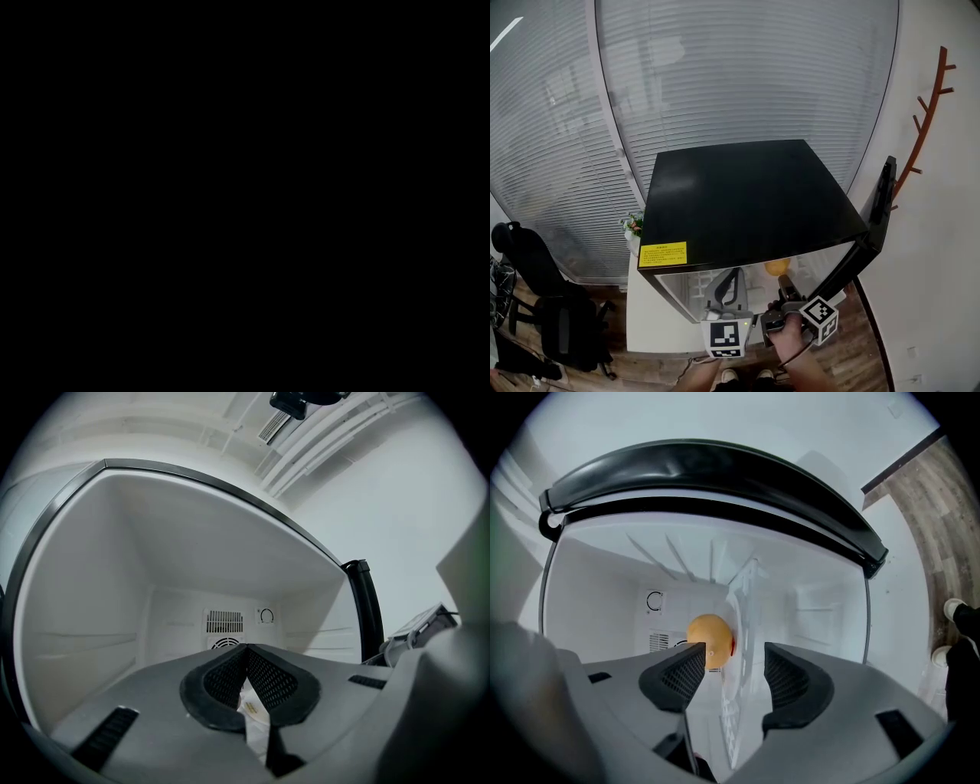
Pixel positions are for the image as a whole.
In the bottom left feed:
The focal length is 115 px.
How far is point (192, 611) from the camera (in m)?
0.222
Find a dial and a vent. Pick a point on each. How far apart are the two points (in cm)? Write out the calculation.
Dial: at (266, 615), depth ≈ 31.4 cm
Vent: at (225, 620), depth ≈ 25.3 cm
Offset across the image ≈ 10.7 cm
Depth offset = 31.4 - 25.3 = 6.1 cm
Total distance = sqrt(offset across the image^2 + depth offset^2) = sqrt(10.7^2 + 6.1^2) = 12.3 cm
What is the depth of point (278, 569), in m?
0.172
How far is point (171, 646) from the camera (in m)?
0.184
